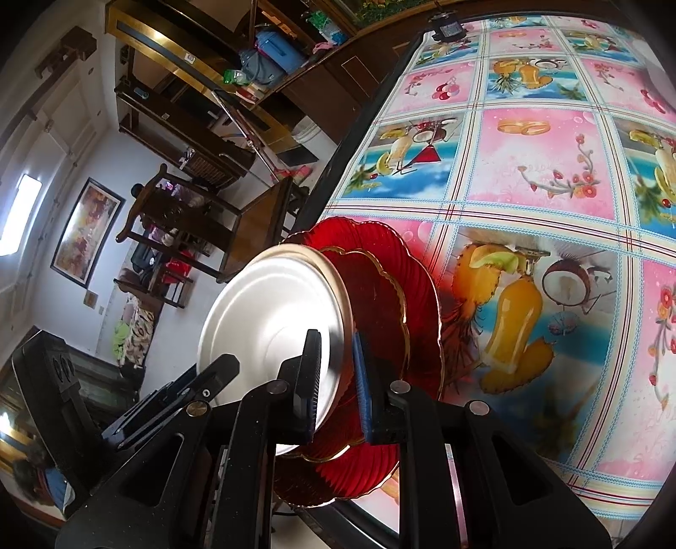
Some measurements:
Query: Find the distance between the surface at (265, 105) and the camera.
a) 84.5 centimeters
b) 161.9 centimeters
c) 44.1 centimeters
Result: b) 161.9 centimeters
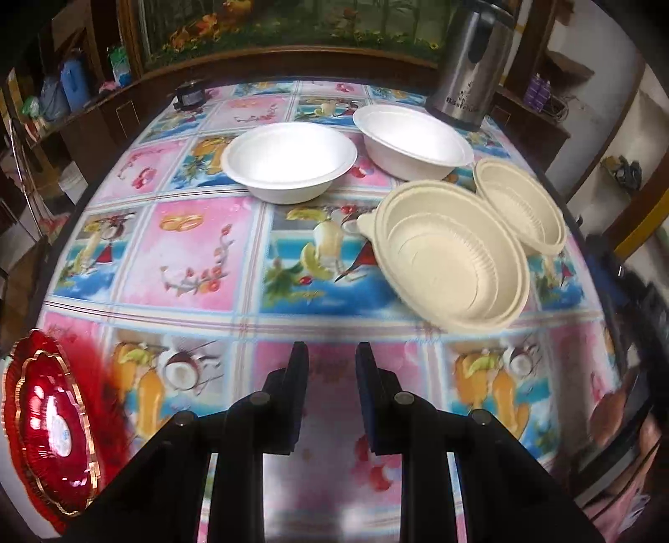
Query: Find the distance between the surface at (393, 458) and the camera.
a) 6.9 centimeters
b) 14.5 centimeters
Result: b) 14.5 centimeters
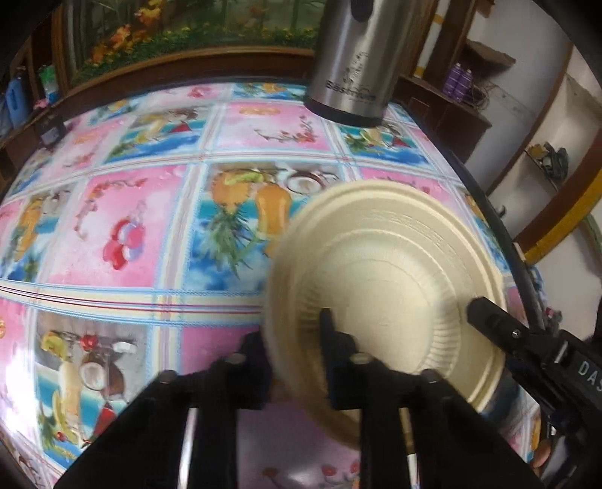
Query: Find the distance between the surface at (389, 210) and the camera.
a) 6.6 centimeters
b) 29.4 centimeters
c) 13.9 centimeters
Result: c) 13.9 centimeters
